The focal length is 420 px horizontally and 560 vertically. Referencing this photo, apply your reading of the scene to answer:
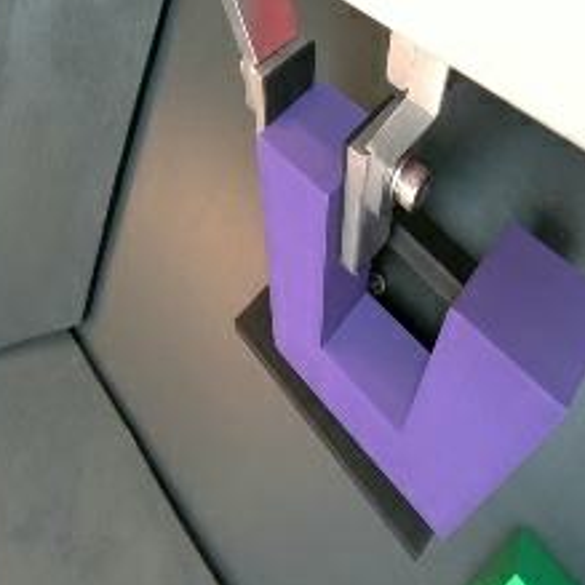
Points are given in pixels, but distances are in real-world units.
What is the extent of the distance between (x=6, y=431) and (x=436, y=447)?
0.34 metres

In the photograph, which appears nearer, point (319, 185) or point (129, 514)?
point (319, 185)

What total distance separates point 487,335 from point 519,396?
0.01m

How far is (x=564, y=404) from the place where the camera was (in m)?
0.09

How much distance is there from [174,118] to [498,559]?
0.869 feet

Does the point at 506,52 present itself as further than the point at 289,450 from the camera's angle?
No

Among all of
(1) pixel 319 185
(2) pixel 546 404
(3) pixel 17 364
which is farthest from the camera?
(3) pixel 17 364

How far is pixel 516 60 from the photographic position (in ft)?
0.21

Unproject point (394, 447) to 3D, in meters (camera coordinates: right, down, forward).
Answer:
(0.040, 0.045, 0.161)

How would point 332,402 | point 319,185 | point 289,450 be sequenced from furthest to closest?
point 289,450
point 332,402
point 319,185

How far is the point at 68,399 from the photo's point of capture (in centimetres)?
34.3

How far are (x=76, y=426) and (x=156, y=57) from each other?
0.22 meters

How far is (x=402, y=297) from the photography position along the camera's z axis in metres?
0.20

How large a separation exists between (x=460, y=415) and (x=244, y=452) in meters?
0.18

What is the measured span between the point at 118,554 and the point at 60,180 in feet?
0.68

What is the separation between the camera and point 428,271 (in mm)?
150

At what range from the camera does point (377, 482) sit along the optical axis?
0.612 ft

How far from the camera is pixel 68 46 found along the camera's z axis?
27.0 centimetres

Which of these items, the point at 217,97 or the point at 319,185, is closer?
the point at 319,185

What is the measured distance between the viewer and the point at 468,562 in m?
0.20

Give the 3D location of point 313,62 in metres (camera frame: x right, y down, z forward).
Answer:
(0.007, -0.057, 0.138)

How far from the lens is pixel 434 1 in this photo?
70 mm

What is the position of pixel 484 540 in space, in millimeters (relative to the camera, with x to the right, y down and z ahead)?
(92, 89, 195)
